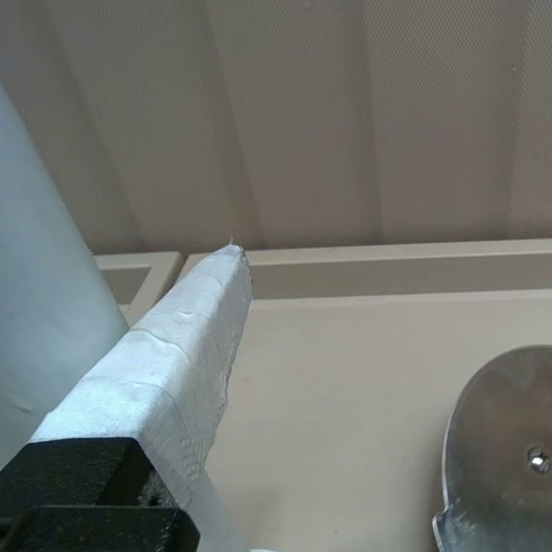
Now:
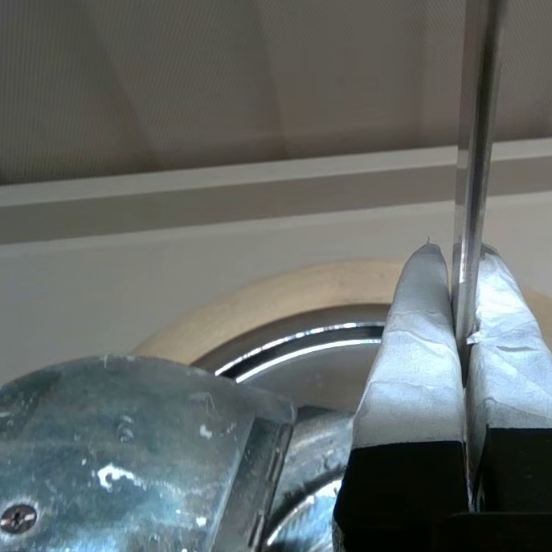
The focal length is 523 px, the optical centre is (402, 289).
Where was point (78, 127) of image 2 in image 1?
[452, 201]
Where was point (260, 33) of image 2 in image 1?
out of view
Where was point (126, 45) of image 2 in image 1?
[523, 136]
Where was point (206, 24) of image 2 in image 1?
out of view
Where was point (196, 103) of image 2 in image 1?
out of view
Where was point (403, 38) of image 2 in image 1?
out of view
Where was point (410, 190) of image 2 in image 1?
out of view
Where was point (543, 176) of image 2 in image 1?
out of view
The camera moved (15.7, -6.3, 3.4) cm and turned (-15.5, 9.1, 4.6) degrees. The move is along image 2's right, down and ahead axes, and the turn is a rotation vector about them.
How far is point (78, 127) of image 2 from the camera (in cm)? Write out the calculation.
Match in image 1: (452, 201)
Lens distortion: small
Corrected for the turn = (452, 201) rotated by (15.5, -9.1, -4.6) degrees = (355, 44)
Parallax in x = 355 - 78 = 277 px
Pixels from centre = 355 - 402 = -47 px
Depth = (focal length × move right - pixels from centre × move ahead) / parallax = (523 × 15.7 - (-47) × 3.4) / 277 = (8211.1 - (-159.8)) / 277 = 8370.9 / 277 = 30.2 cm
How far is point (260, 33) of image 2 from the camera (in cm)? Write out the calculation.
Match in image 1: out of view, so can't triangulate
Depth ≈ 27.2 cm
